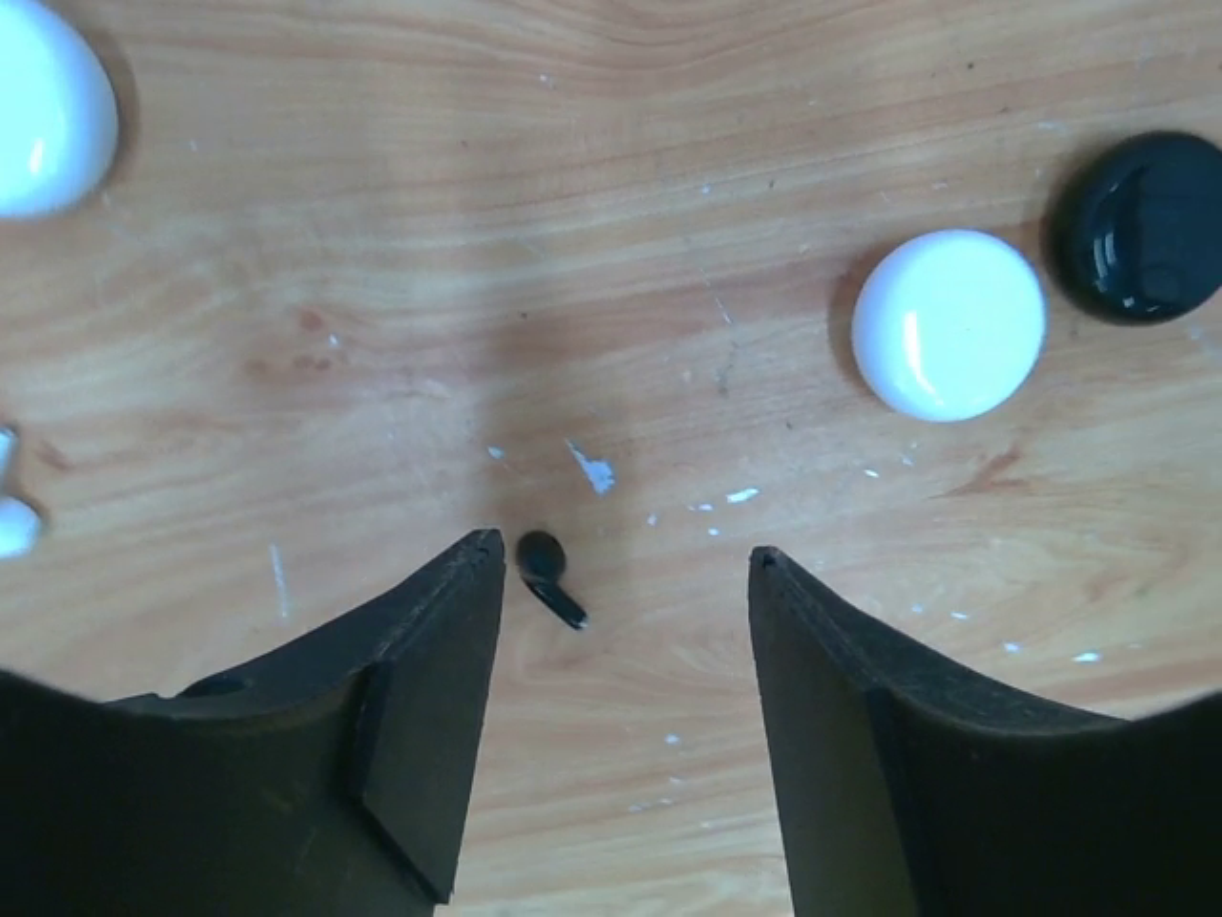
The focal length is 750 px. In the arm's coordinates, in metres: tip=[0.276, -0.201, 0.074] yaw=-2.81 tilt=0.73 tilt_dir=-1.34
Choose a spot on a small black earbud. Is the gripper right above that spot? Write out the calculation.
Small black earbud: at (541, 558)
Spot straight below the gripper: (602, 498)
Error right in the image ≈ -0.017 m
Error up in the image ≈ -0.016 m
Image right, in the arm's axes = (cos(yaw), sin(yaw)) = (cos(-2.81), sin(-2.81)) = (-0.946, -0.326)
Image up, in the arm's axes = (-sin(yaw), cos(yaw)) = (0.326, -0.946)
Move = error right * image right + error up * image up = -0.017 * (-0.946, -0.326) + (-0.016) * (0.326, -0.946) = (0.011, 0.021) m
New position = tip + move = (0.276, -0.201) + (0.011, 0.021) = (0.287, -0.180) m
Distance to move = sqrt(0.011^2 + 0.021^2) = 0.024 m
Lined up (within 0.02 m)? 0.024 >= 0.02, so no
